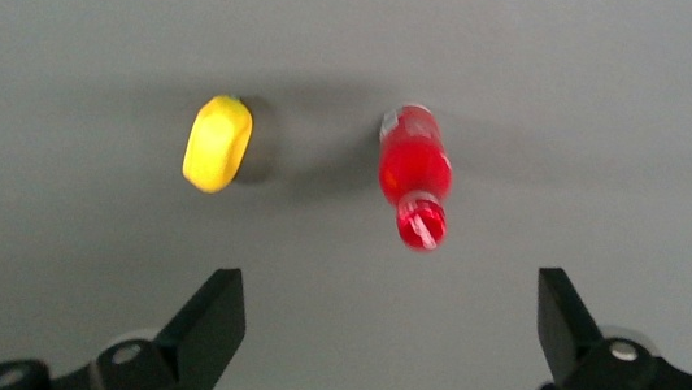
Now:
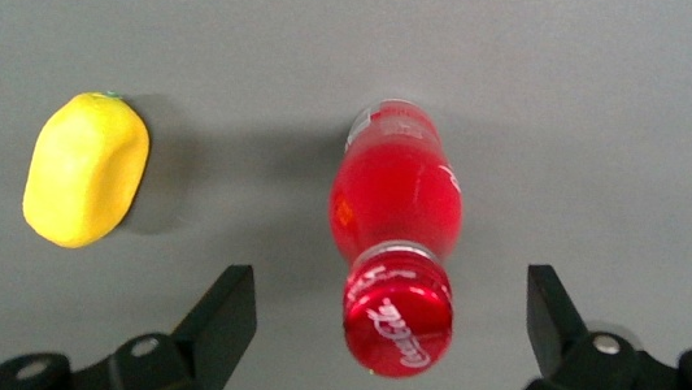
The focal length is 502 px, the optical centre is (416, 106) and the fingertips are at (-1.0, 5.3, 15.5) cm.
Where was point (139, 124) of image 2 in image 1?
[248, 115]
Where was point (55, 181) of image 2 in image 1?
[205, 153]
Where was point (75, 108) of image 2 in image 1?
[216, 107]
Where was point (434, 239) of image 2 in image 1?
[438, 193]
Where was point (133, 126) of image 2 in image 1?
[246, 117]
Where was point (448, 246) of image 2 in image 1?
[443, 197]
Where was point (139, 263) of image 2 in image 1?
[243, 204]
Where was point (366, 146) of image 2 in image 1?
[399, 142]
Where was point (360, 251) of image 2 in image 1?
[401, 198]
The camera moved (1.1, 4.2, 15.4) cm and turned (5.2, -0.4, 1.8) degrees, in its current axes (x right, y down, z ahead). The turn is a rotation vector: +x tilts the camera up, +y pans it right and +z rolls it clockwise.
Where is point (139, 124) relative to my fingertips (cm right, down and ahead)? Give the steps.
In image 1: (248, 115)
Lens distortion: small
Without the rotation = (248, 115) rotated by (-5.2, 0.4, -1.8) degrees = (252, 166)
Disparity in x = 252 - 139 = 113 px
Pixels from centre = 252 - 416 = -164 px
Depth = (focal length * move right - pixels from centre * move ahead) / disparity = (502 * 1.1 - (-164) * 15.4) / 113 = (552.2 - (-2525.6)) / 113 = 3077.8 / 113 = 27.2 cm
Right of the camera = (x - centre x) * depth / focal length = (139 - 416) * 27.2 / 502 = -15.0 cm
Down from the camera = (y - centre y) * depth / focal length = (124 - 106) * 27.2 / 502 = 1.0 cm
Offset = (right, down, depth) - fingertips = (-15.0, 1.0, 27.2) - (-1.0, 5.3, 15.5) = (-14.0, -4.3, 11.7) cm
Between the fingers? no
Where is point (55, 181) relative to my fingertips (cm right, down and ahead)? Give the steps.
In image 1: (205, 153)
Lens distortion: small
Without the rotation = (205, 153) rotated by (-5.2, 0.4, -1.8) degrees = (209, 206)
Disparity in x = 209 - 55 = 154 px
Pixels from centre = 209 - 416 = -207 px
Depth = (focal length * move right - pixels from centre * move ahead) / disparity = (502 * 1.1 - (-207) * 15.4) / 154 = (552.2 - (-3187.8)) / 154 = 3740 / 154 = 24.3 cm
Right of the camera ≈ -17.7 cm
Down from the camera ≈ 3.7 cm
Offset = (right, down, depth) - fingertips = (-17.7, 3.7, 24.3) - (-1.0, 5.3, 15.5) = (-16.7, -1.6, 8.8) cm
Between the fingers? no
